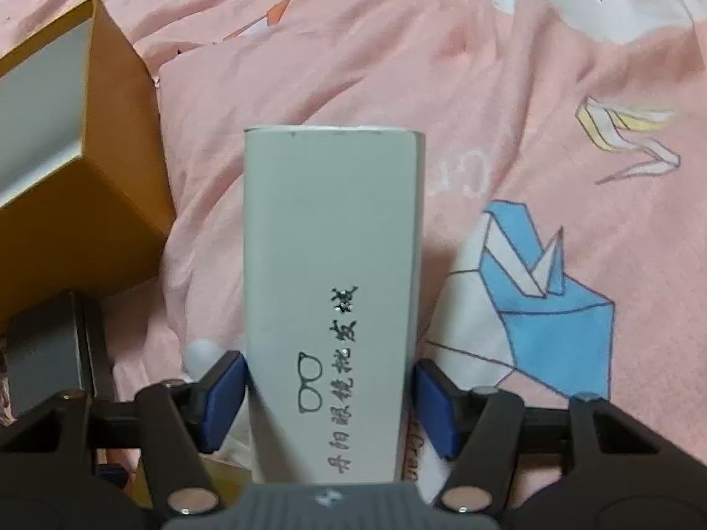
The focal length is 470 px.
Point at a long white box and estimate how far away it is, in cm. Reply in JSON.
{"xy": [332, 273], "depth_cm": 12.0}
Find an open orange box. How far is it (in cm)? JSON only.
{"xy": [27, 222], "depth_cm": 22.4}
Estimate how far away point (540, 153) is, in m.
0.165
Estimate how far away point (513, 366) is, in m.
0.131
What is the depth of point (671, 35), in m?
0.208
